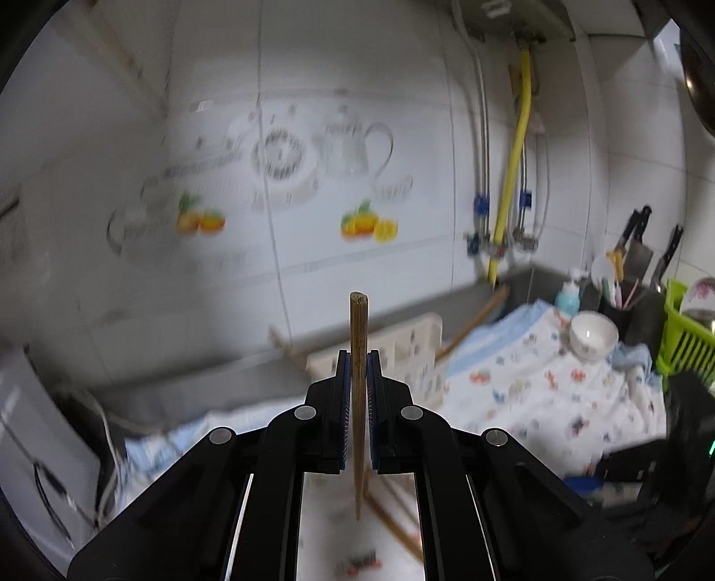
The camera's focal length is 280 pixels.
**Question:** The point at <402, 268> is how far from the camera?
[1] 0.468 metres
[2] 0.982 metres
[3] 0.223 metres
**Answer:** 1

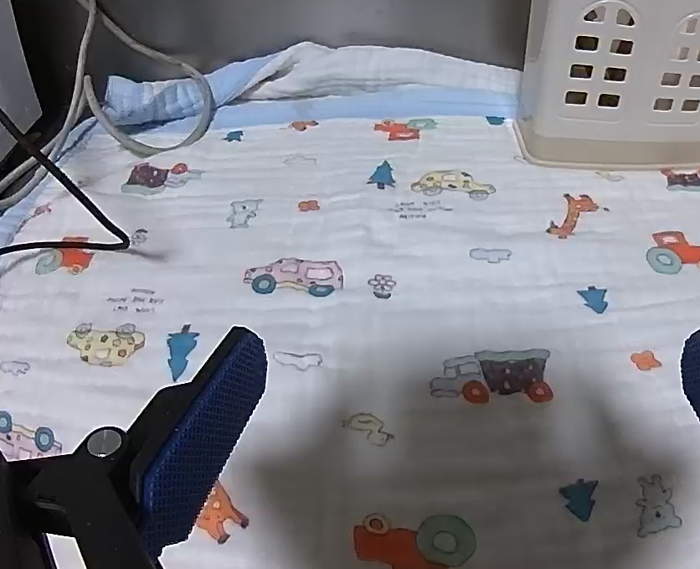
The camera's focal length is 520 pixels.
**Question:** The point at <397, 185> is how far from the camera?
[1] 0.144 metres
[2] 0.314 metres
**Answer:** 2

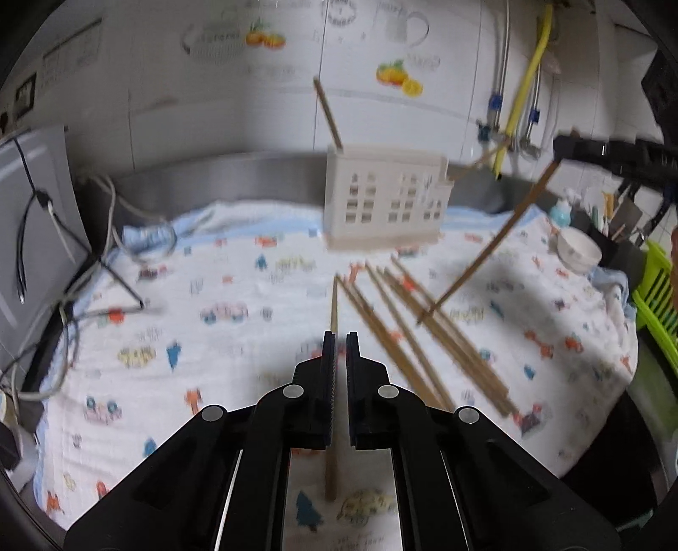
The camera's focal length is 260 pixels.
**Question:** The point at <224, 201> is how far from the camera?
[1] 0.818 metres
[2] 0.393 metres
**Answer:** 2

